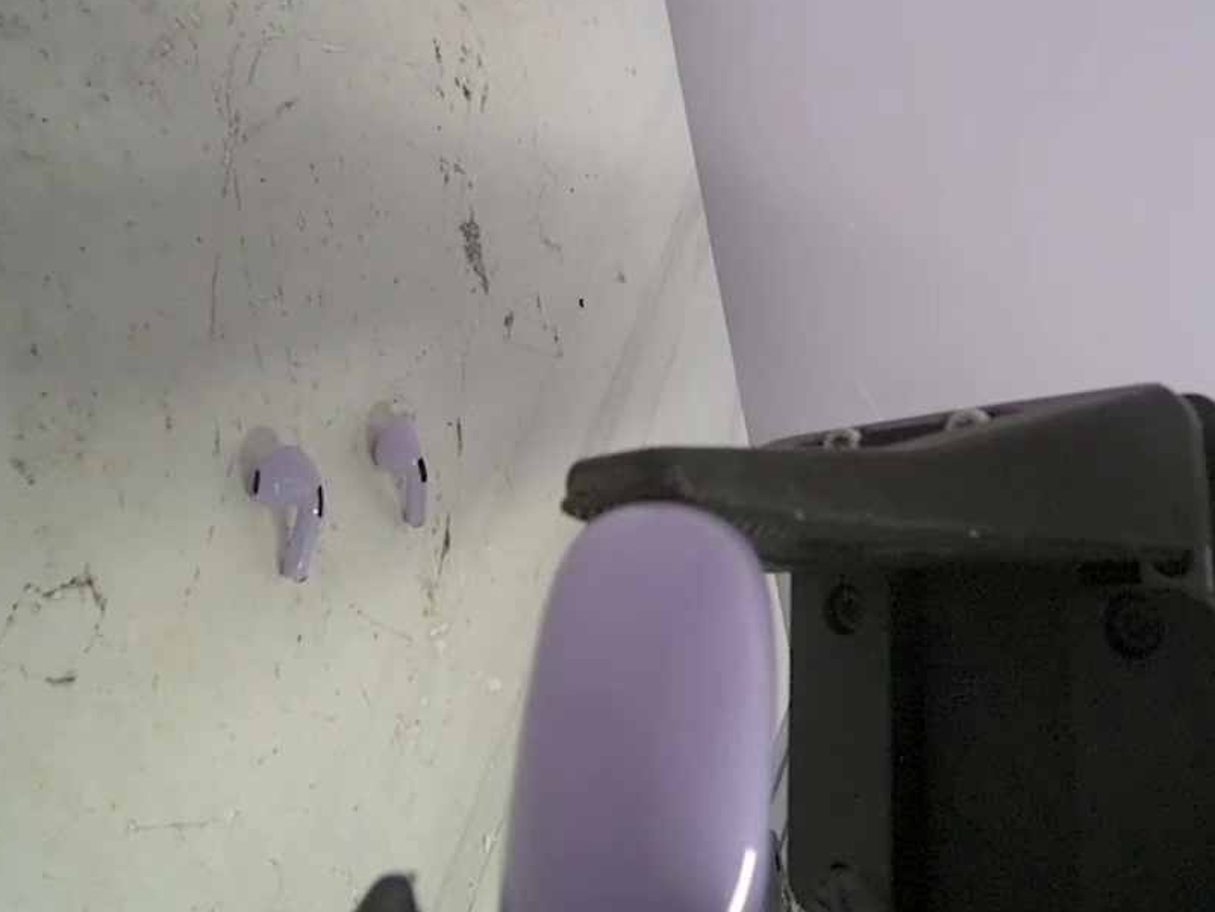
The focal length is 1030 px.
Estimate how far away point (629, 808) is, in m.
0.075
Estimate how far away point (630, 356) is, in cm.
53.6
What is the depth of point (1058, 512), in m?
0.122
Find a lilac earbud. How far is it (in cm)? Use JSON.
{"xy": [271, 465], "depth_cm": 26.2}
